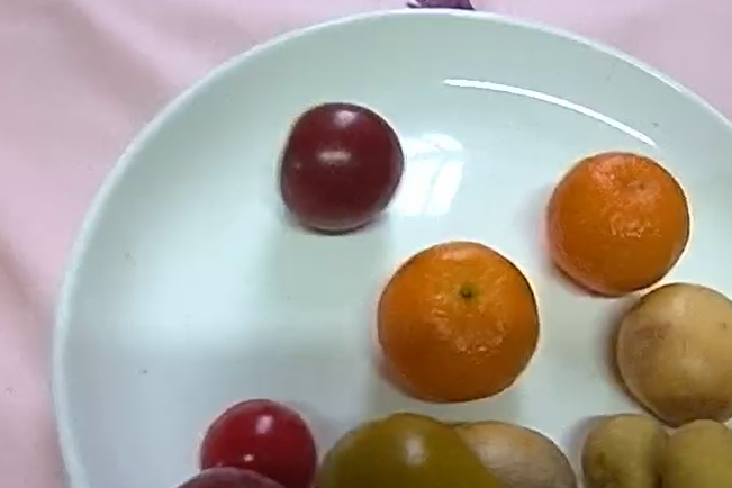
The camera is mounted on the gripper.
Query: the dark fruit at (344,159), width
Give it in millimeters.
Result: 37
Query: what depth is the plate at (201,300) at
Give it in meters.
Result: 0.202
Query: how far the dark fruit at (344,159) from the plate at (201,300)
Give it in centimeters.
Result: 6.1
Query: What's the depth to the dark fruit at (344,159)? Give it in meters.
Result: 0.198
